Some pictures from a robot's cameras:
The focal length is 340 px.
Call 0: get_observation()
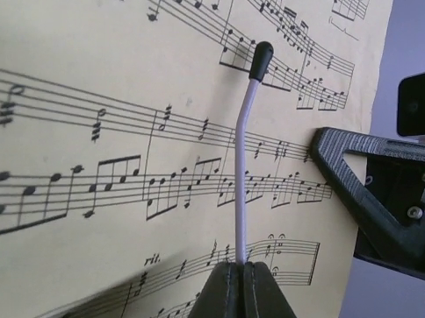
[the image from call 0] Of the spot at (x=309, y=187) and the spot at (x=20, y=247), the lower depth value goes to the spot at (x=20, y=247).
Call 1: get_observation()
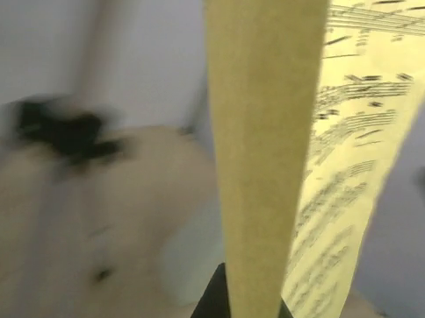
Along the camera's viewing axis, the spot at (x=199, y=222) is 482 mm out.
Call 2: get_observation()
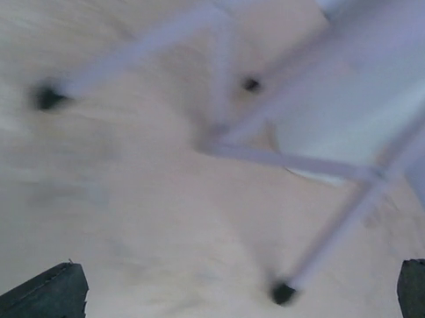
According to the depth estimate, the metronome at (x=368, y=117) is 341 mm from the camera.
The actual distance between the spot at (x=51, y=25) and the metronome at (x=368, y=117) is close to 307 mm.
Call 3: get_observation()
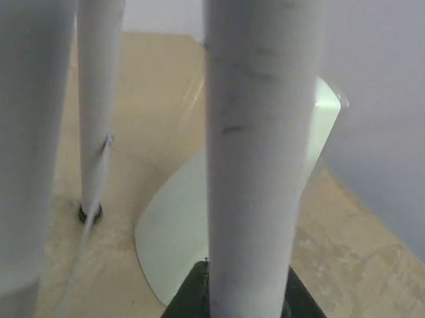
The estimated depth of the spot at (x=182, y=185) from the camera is 266 mm.
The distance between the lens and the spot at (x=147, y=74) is 515 mm.
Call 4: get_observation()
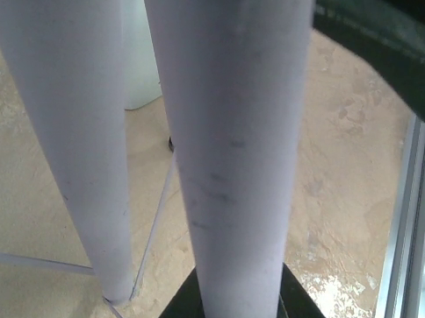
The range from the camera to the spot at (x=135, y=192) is 305 mm.
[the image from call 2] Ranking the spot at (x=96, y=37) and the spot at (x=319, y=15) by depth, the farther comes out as the spot at (x=319, y=15).
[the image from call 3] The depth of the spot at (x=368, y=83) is 526 mm.
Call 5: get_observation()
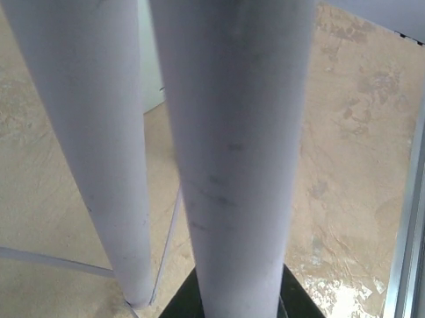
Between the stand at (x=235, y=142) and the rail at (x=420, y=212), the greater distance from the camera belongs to the rail.
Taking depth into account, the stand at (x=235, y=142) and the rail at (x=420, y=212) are 373 mm apart.
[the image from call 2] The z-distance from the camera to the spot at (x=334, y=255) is 380 mm.
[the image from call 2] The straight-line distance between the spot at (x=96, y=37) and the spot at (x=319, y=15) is 553 mm.
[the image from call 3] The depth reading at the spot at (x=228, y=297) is 62 mm.
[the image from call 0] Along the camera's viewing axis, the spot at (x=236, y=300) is 74 mm out.
